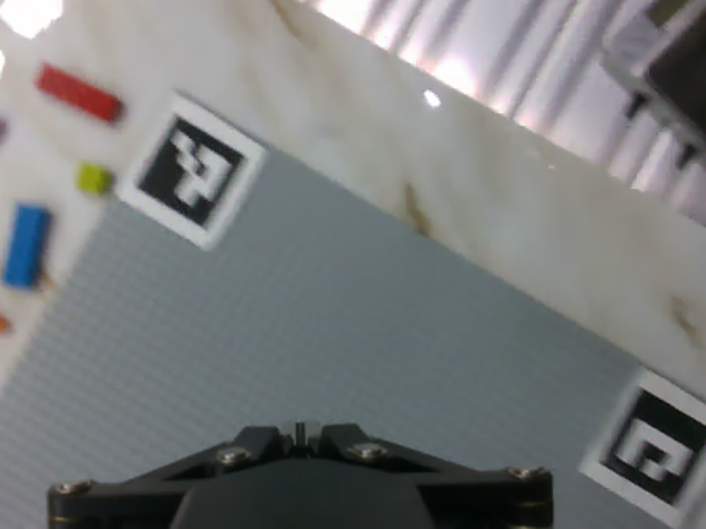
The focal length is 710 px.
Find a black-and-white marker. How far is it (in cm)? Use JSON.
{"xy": [657, 455], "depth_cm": 41.4}
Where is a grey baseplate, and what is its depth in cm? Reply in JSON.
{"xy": [331, 323], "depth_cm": 42.1}
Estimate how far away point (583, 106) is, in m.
0.43
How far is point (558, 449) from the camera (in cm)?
41.5
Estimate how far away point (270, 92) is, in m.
0.43
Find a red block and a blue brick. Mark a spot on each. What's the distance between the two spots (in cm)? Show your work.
Red block: pixel (65, 87), depth ≈ 42.5 cm
Blue brick: pixel (30, 229), depth ≈ 42.0 cm
Offset across the image ≈ 8.6 cm
Depth offset = 42.5 - 42.0 = 0.5 cm
Straight-line distance = √(offset across the image² + depth offset²) = √(8.6² + 0.5²) = 8.6 cm
